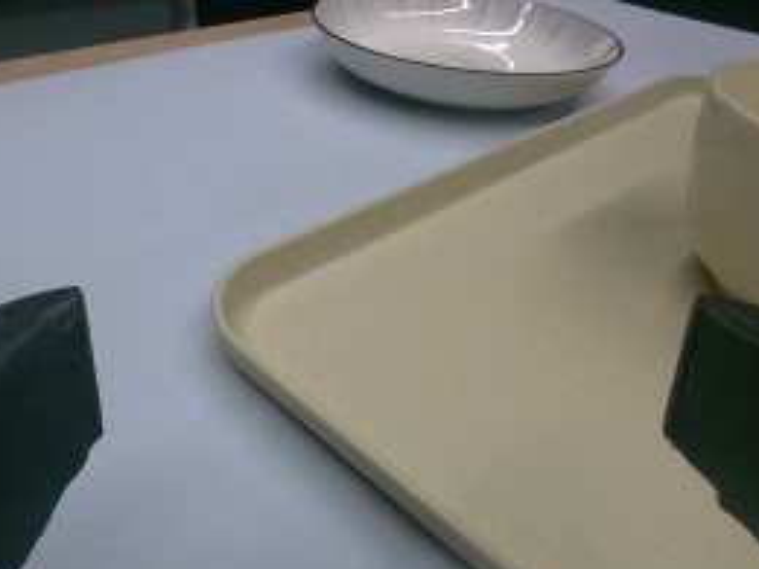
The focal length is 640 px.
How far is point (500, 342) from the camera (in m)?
0.20
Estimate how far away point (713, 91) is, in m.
0.19
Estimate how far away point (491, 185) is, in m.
0.28
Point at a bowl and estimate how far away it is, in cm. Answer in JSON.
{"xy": [494, 53], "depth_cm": 42.3}
